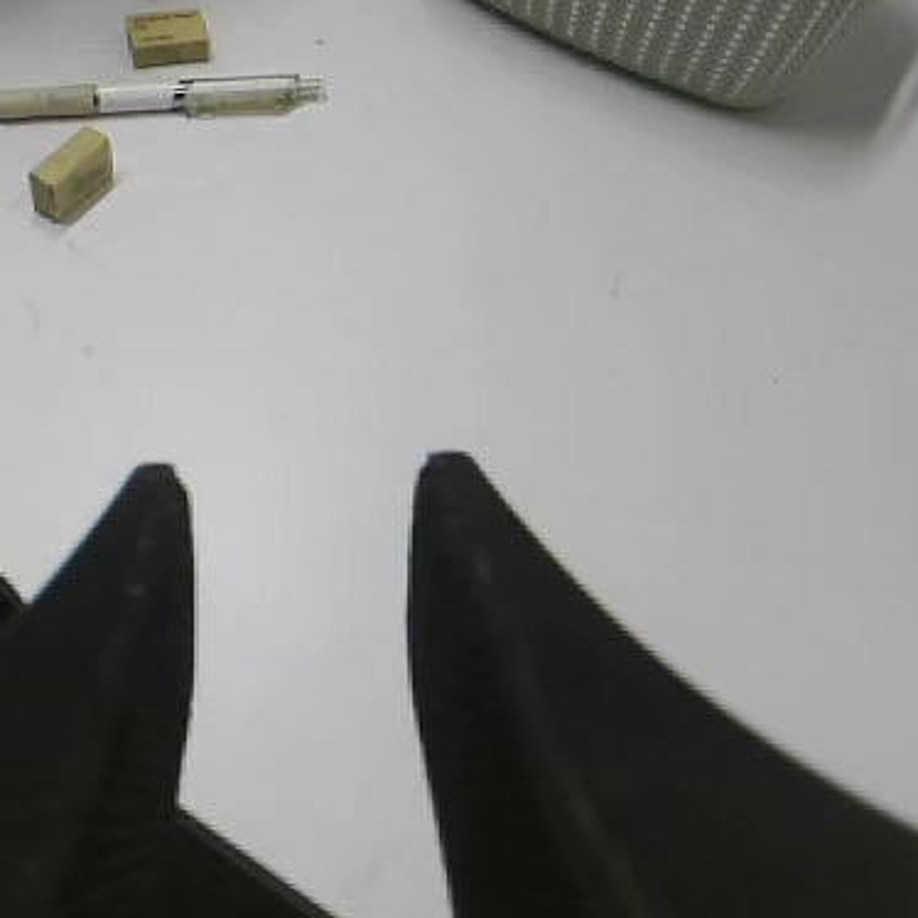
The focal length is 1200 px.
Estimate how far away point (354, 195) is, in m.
0.463
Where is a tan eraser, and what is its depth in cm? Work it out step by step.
Pixel: (72, 177)
Opposite edges: (37, 208), (109, 149)
Size in pixels = √((109 − 37)² + (208 − 149)²) = 93 px
True size ≈ 3.4 cm
Depth = focal length × true size ÷ size in pixels = 1200 × 3.4 ÷ 93 = 43.9 cm
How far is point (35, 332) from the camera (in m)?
0.413
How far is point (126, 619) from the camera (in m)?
0.087
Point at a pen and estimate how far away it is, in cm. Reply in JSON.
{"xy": [268, 92], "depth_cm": 48.7}
